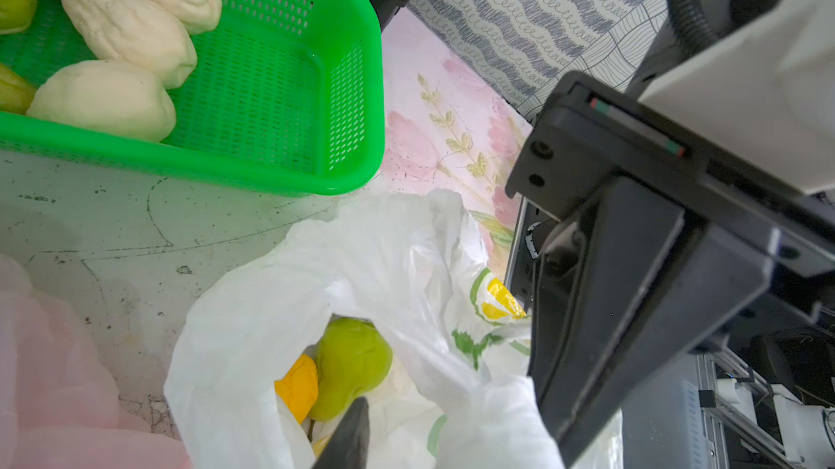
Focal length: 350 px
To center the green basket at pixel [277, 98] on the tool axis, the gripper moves 7.0 in to the left and 1.1 in up.
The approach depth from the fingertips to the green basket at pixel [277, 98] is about 13.9 in.
